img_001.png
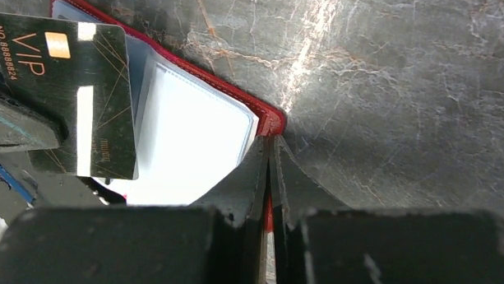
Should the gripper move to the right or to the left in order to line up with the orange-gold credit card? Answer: Left.
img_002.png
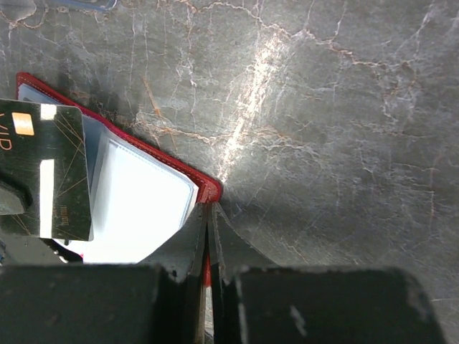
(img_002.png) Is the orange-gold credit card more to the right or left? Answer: Left.
